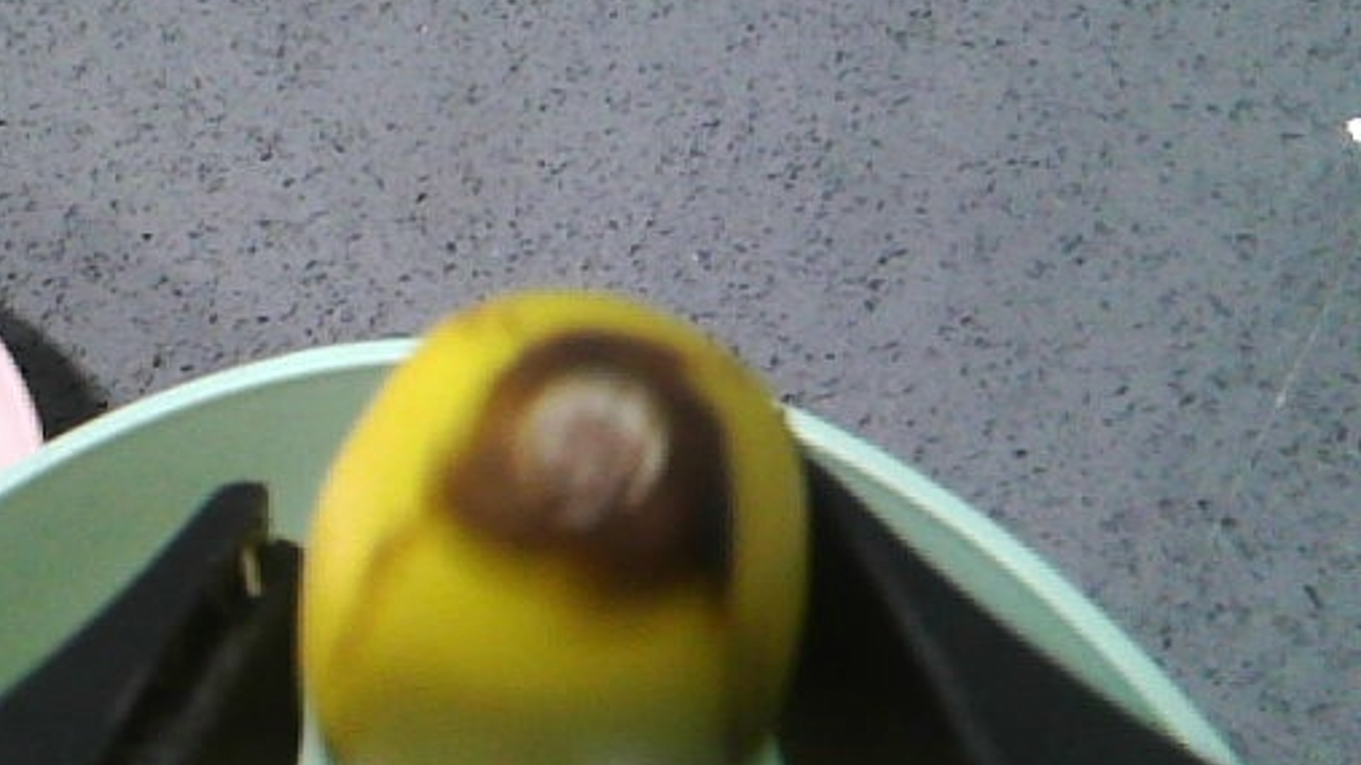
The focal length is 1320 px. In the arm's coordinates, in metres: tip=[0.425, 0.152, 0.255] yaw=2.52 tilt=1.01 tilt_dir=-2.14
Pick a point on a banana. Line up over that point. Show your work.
Banana: pixel (551, 613)
Where the gripper would land: (528, 570)
Offset right in the picture ~ 0.004 m
Offset up in the picture ~ -0.014 m
Picture right, in the arm's axes = (cos(yaw), sin(yaw)) = (cos(2.52), sin(2.52)) = (-0.813, 0.582)
Picture up, in the arm's axes = (-sin(yaw), cos(yaw)) = (-0.582, -0.813)
Move = offset right * picture right + offset up * picture up = 0.004 * (-0.813, 0.582) + (-0.014) * (-0.582, -0.813) = (0.005, 0.014) m
Goal = tip + move = (0.425, 0.152) + (0.005, 0.014) = (0.430, 0.166) m
Length of the move = sqrt(0.005**2 + 0.014**2) = 0.015 m
Already lined up (within 0.02 m)? 0.015 < 0.02, so yes
